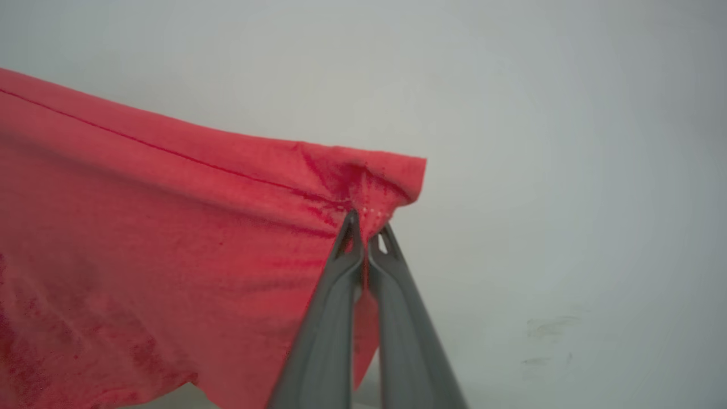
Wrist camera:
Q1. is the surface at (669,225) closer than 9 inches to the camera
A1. no

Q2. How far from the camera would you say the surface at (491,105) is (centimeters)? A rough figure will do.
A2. roughly 33 centimeters

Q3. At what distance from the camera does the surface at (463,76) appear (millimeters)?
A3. roughly 321 millimeters

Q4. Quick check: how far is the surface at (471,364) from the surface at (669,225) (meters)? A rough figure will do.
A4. roughly 0.39 meters

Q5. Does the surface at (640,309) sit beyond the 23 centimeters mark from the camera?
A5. yes

